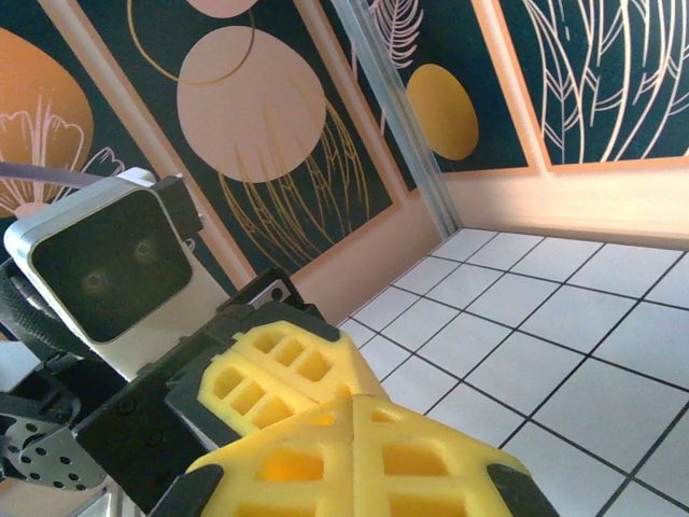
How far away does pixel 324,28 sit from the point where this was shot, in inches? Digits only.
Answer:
29.6
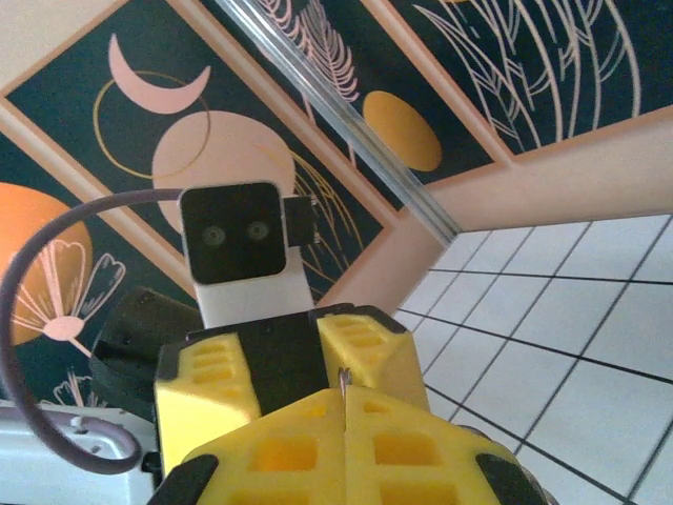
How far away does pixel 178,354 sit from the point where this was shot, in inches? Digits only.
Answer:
5.5
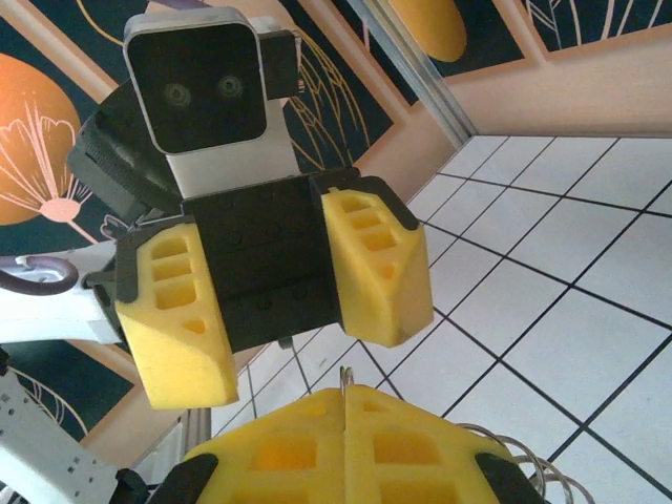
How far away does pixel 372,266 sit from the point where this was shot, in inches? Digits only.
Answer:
4.7
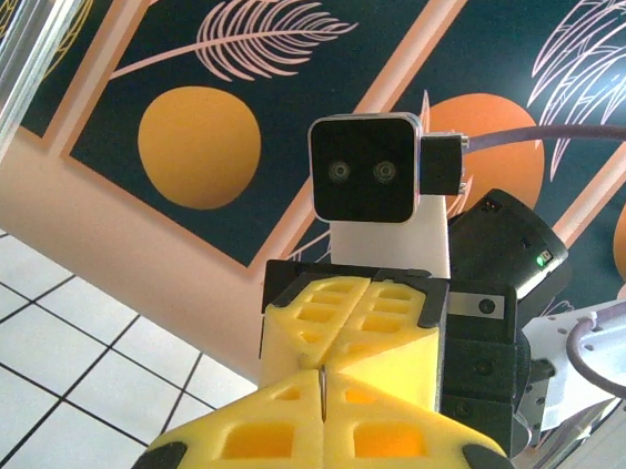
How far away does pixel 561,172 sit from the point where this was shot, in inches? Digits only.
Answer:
25.4
